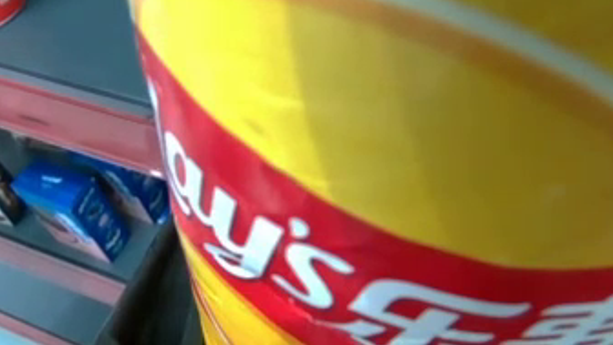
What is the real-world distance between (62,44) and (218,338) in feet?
1.221

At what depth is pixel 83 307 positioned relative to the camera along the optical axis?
1183 millimetres

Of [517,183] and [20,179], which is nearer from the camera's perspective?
[517,183]

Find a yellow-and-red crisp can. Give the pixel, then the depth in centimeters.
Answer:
(466,176), 4.2 centimeters

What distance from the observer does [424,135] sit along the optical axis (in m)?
0.041

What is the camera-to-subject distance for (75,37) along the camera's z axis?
15.79 inches

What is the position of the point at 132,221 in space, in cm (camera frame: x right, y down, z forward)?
(-21.6, 6.2, 75.2)

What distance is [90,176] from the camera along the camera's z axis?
0.695 meters

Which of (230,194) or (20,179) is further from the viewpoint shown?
(20,179)

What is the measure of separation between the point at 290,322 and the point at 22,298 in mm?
1323

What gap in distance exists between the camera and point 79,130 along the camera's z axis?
0.388 metres

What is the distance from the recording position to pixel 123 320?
0.289ft

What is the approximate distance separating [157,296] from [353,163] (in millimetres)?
60

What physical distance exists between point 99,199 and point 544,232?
699 mm

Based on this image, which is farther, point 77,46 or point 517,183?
point 77,46

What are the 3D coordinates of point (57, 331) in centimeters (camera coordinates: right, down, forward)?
(-48.7, 31.3, 117.3)

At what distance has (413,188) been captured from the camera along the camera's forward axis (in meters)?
0.044

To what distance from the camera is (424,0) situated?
3.6 centimetres
